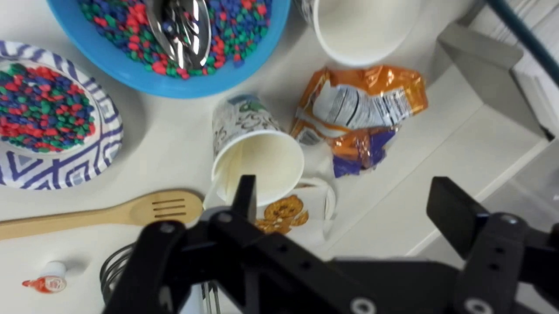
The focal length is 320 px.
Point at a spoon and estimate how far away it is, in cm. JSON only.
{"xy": [199, 35], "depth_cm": 27.4}
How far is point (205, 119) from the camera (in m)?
0.371
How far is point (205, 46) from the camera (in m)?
0.280
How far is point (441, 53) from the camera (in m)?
0.414
